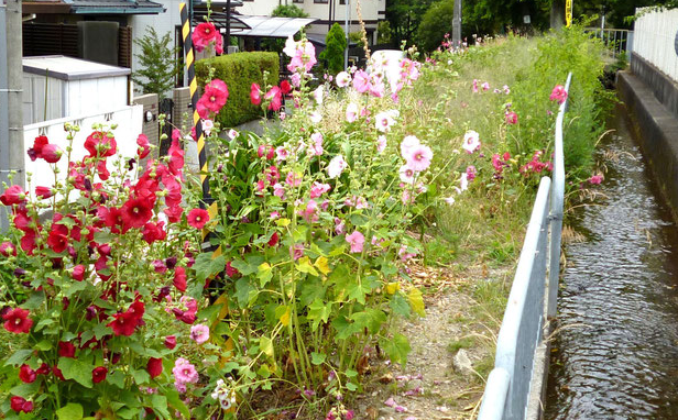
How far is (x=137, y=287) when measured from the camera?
135 inches

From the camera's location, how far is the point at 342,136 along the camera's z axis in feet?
19.0

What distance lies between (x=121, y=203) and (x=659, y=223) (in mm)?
7550

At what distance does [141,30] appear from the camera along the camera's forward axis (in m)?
25.2

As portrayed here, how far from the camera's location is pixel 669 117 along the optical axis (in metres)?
15.1

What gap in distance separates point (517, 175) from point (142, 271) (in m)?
5.34

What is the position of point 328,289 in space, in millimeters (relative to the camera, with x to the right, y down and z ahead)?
(-47, 360, 4376)

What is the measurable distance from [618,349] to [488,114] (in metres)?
5.37

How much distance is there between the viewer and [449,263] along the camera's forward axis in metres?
6.89

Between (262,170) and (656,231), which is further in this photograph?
(656,231)

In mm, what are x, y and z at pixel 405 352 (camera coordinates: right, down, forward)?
(288, 617, 4205)

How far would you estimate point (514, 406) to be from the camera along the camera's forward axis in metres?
2.77

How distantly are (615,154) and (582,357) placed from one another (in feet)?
29.2

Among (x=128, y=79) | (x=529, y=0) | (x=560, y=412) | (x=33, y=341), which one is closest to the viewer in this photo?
(x=33, y=341)

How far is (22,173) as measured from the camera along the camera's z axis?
639cm

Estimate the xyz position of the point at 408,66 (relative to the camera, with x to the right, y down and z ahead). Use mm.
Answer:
(421, -865, 5843)

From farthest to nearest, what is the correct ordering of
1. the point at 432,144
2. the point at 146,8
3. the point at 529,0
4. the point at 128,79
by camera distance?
the point at 529,0 → the point at 146,8 → the point at 128,79 → the point at 432,144

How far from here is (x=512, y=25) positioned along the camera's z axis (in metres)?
41.0

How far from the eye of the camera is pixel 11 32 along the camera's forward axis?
19.5 ft

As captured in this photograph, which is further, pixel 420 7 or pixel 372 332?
pixel 420 7

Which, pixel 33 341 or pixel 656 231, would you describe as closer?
pixel 33 341

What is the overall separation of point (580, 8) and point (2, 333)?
3462 cm

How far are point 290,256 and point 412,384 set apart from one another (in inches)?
39.6
